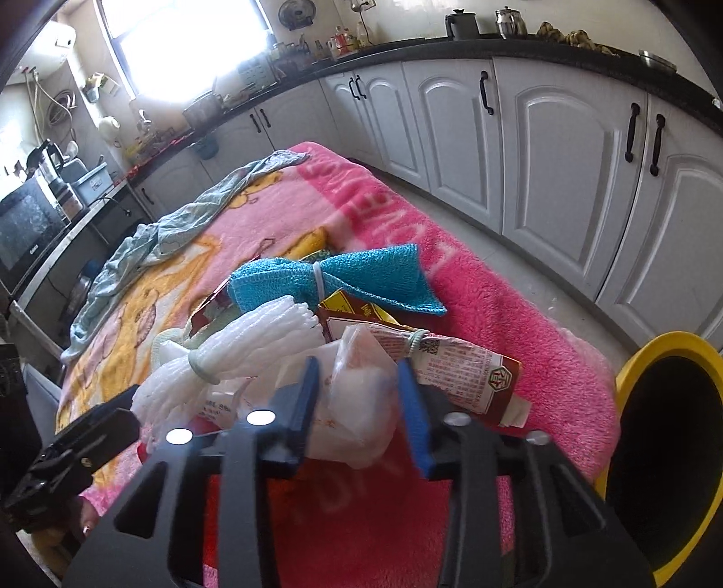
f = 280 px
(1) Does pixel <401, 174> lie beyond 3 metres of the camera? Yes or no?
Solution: no
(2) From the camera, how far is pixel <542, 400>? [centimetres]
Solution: 13.4
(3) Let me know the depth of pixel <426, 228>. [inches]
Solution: 10.4
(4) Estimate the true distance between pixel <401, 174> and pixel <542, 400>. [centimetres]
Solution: 130.7
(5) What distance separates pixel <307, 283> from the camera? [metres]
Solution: 0.186
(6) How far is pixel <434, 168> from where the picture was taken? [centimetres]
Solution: 98.0
